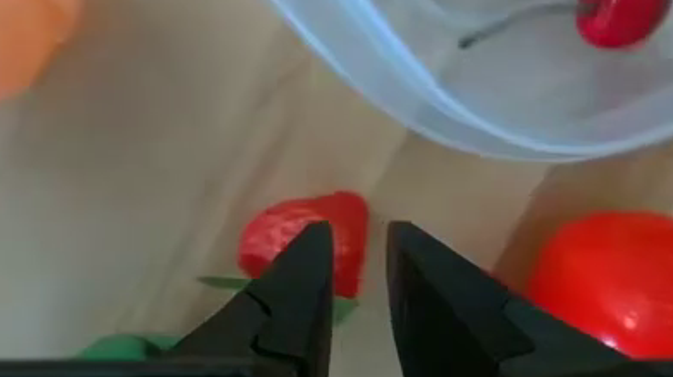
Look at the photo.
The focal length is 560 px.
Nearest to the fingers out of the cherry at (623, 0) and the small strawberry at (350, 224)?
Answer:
the small strawberry
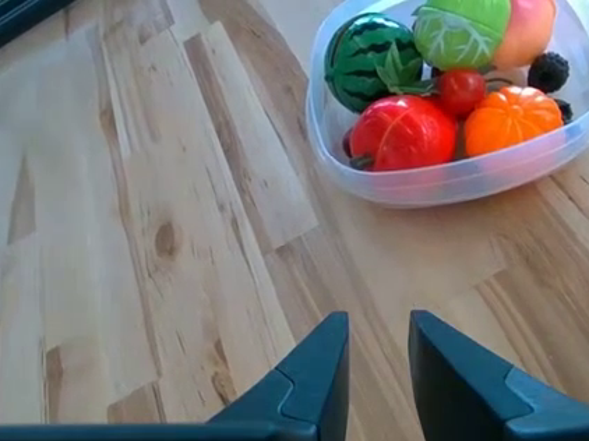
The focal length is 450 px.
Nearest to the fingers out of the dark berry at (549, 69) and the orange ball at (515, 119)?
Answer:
the orange ball
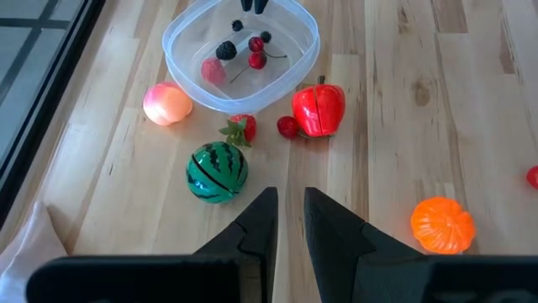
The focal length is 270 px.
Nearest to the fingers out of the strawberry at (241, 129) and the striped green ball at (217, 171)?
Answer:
the striped green ball
